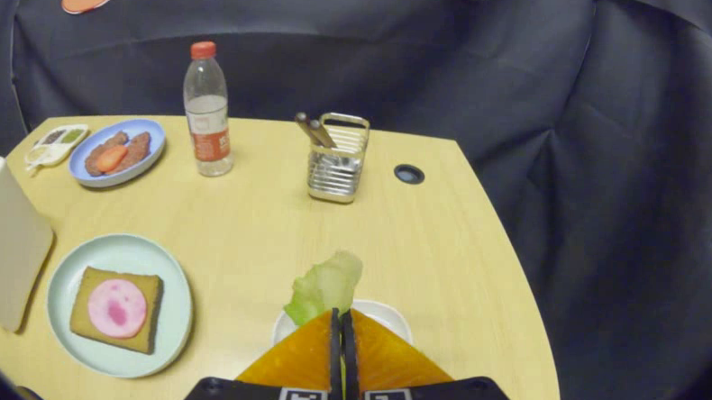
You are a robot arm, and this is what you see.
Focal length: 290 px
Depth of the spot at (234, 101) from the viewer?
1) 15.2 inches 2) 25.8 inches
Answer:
2
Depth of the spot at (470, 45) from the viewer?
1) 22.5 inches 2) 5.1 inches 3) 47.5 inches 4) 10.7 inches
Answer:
1
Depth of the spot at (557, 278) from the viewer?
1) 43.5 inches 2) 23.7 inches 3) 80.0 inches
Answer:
2
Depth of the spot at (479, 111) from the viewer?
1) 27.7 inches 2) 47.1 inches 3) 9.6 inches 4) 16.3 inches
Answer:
1
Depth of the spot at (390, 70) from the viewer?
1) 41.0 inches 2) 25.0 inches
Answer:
2
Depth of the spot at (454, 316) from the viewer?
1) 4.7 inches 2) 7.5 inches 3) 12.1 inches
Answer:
3
